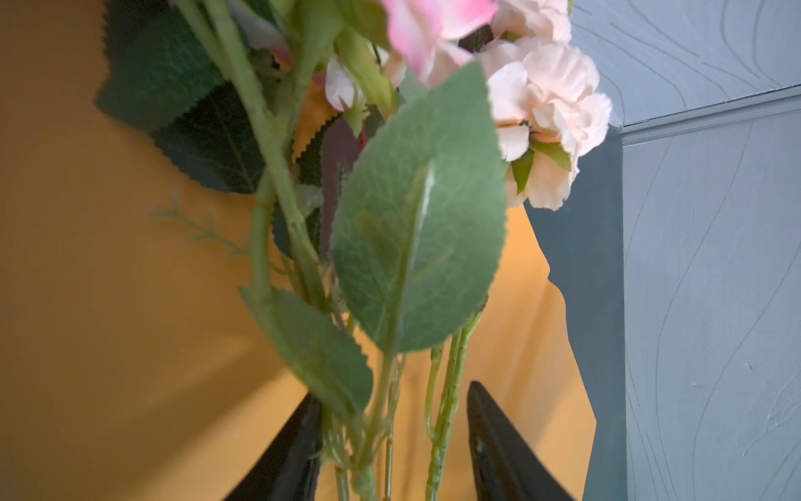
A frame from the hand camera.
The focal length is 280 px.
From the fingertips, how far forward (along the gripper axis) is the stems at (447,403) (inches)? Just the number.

1.8

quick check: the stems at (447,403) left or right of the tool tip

right

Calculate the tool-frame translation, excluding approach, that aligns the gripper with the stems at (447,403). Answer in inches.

right by 1.2, down by 2.5

